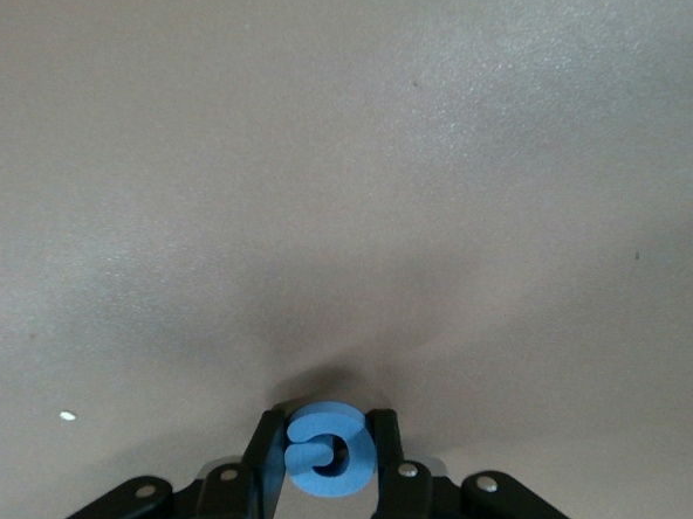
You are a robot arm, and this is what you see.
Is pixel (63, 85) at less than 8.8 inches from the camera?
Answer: yes
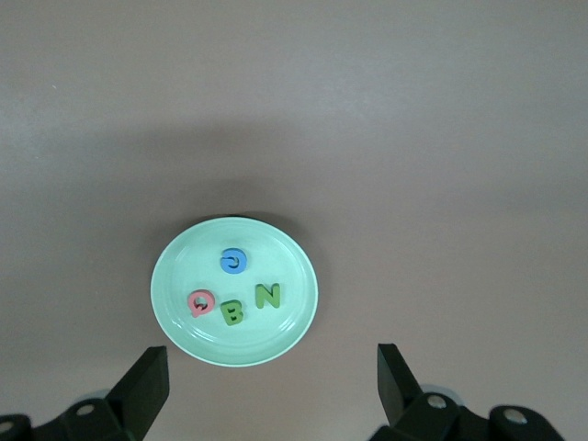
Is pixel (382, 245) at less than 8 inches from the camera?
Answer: no
